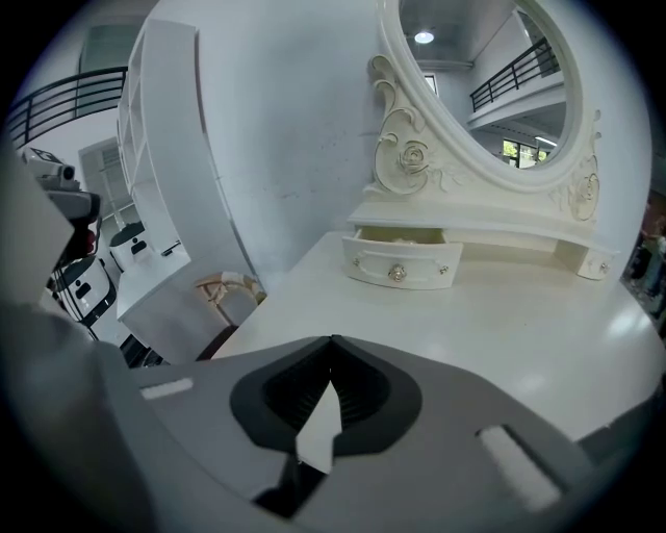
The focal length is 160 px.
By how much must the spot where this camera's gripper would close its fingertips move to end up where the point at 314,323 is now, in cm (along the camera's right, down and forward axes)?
(-1.9, 3.2, 11.1)

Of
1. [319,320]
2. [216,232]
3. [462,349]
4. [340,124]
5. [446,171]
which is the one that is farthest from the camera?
[216,232]

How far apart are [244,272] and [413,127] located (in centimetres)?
91.0

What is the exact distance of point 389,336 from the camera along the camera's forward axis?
182mm

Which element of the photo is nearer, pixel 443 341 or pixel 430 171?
pixel 443 341

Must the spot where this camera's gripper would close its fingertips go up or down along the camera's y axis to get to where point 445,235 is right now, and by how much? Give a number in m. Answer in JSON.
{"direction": "up", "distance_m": 0.097}

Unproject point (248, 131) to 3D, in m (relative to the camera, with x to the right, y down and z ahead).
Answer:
(-0.299, -0.469, 0.416)

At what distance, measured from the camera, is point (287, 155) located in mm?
423

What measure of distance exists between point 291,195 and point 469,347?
0.573m

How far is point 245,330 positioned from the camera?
216mm

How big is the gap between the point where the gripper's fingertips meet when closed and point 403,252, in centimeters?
15.5

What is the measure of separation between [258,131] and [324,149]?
0.262 meters

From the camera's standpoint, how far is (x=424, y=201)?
30.8 cm

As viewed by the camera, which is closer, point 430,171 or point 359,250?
point 359,250

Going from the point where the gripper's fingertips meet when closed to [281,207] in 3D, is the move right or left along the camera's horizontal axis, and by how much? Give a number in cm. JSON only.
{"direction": "left", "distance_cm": 18.0}

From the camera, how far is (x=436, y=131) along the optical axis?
22.6 cm

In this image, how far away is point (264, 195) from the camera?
1.765 feet

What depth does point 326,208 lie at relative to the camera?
47.0 cm

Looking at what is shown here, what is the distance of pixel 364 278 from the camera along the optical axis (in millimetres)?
262

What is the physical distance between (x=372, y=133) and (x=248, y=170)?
463mm

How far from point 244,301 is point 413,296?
783 mm

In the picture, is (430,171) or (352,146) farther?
(352,146)

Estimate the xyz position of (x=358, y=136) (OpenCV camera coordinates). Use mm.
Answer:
(64, -318, 327)

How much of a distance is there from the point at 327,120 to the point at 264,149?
0.241 m

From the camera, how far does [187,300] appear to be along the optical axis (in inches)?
20.62

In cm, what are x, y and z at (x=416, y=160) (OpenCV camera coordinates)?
(16.8, -20.8, 26.1)

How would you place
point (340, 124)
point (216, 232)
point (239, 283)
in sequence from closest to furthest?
point (340, 124)
point (239, 283)
point (216, 232)
